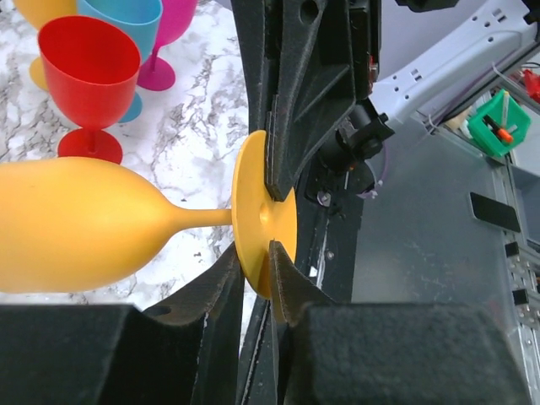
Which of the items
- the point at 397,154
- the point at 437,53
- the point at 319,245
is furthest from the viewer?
the point at 397,154

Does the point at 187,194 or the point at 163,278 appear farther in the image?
the point at 187,194

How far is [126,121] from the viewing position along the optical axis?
1.542 feet

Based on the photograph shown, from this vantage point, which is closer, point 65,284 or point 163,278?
point 65,284

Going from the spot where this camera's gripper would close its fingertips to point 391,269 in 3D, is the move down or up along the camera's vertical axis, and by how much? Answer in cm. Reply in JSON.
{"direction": "down", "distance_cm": 8.8}

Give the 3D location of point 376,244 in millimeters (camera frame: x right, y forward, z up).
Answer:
(180, 571, -65)

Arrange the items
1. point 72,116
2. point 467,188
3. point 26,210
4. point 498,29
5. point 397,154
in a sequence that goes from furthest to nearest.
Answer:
point 467,188 > point 397,154 > point 498,29 > point 72,116 > point 26,210

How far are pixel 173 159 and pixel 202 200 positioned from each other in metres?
0.074

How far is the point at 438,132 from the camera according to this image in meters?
0.823

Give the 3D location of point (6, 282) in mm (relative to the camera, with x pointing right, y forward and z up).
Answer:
(-112, 137, -32)

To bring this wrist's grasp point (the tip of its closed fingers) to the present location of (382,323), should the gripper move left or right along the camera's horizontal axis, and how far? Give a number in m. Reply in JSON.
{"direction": "right", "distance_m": 0.018}

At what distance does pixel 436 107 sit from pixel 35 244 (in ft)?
2.815

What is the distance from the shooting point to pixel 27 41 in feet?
1.503

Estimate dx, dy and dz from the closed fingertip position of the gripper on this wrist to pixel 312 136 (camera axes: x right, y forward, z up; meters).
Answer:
(0.028, 0.026, 0.056)

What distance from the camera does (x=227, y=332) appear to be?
0.287 ft

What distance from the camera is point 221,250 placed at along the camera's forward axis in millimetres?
447

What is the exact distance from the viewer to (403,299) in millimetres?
544

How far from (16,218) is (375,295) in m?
0.494

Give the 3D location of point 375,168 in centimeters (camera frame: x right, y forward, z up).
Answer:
(20.3, 65.5, 7.6)

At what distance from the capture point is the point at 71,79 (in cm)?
27.7

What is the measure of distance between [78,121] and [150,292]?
20.1 centimetres

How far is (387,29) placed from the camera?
69.7 cm

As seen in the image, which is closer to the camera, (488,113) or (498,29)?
(498,29)

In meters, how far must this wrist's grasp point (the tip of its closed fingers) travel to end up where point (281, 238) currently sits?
0.020

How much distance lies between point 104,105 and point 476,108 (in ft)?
3.233

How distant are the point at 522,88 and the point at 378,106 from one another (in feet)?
3.456

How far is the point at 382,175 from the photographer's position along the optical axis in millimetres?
655
